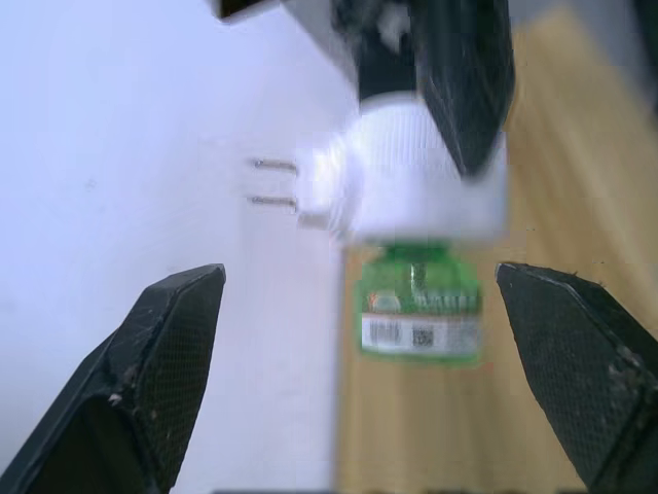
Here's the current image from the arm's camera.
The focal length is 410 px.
Operator: With pixel x increasing to the right, is the heater's x-coordinate minus the image centre's x positive or negative?
Robot: positive
Operator: After exchanging the two side halves of this picture, would the left half contain the heater?
Robot: yes
